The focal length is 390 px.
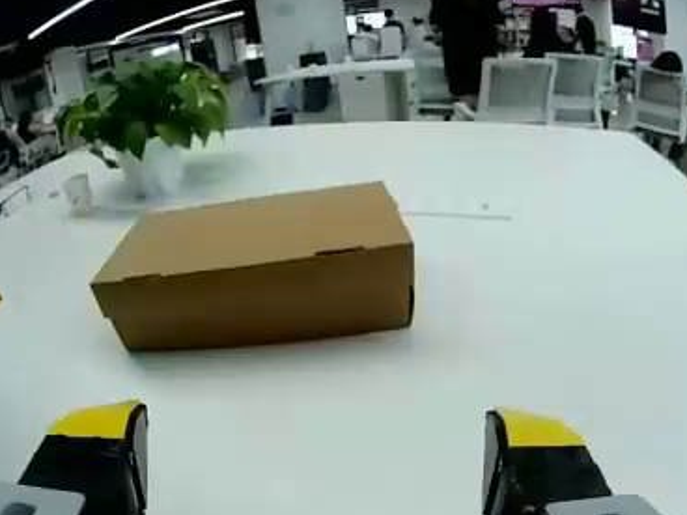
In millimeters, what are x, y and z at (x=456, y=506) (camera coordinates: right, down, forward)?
(73, 158, 207)

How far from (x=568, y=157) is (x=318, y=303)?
2.220ft

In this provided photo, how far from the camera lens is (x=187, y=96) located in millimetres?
683

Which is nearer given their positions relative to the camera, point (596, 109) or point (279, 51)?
point (596, 109)

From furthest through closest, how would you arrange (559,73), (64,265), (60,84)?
(60,84) → (559,73) → (64,265)

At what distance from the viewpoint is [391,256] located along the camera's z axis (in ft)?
1.043

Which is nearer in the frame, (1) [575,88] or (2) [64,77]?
(1) [575,88]

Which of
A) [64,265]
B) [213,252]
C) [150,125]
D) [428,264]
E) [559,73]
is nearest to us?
[213,252]

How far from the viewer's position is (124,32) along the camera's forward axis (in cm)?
454.3

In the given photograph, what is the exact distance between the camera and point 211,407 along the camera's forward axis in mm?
297

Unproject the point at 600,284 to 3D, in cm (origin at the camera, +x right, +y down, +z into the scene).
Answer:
(28.5, 3.5, 37.2)

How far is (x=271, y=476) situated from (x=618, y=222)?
541mm

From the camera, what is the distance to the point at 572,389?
0.879 ft

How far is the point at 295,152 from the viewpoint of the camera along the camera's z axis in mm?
935

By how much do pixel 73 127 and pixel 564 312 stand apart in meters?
0.866

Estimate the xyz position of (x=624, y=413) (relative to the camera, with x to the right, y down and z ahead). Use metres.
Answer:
(0.220, 0.125, 0.234)

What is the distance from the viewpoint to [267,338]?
14.04 inches

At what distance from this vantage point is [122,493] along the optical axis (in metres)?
0.064

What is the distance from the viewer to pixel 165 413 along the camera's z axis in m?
0.291

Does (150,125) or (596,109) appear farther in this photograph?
(596,109)

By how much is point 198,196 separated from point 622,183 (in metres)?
0.820

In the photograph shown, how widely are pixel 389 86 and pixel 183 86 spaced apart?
2.761 metres

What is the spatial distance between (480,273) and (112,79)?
70.8cm
